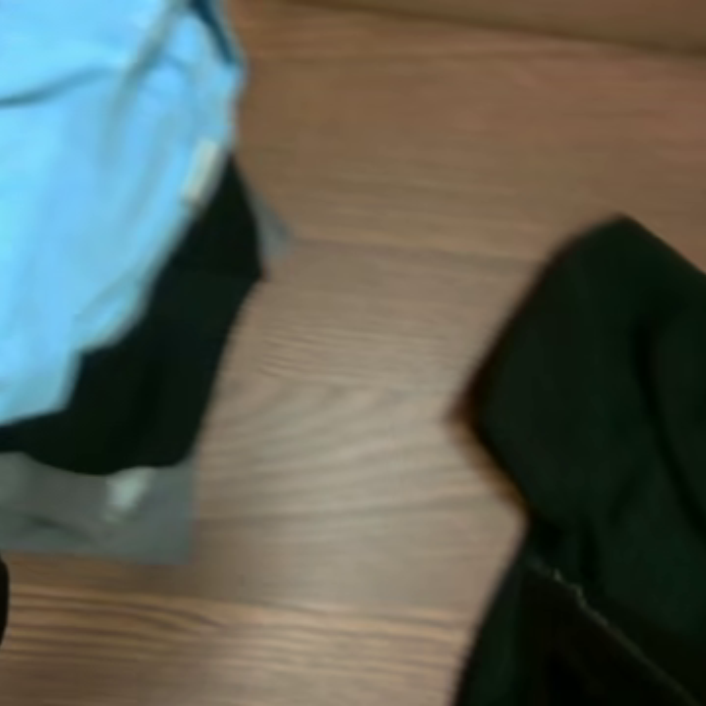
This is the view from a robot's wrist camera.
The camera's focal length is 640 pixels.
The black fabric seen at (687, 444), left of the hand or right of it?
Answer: right
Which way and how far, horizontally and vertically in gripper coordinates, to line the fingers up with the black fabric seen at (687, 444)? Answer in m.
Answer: right by 0.246 and down by 0.137
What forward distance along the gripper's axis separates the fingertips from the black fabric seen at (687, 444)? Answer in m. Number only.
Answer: 0.238
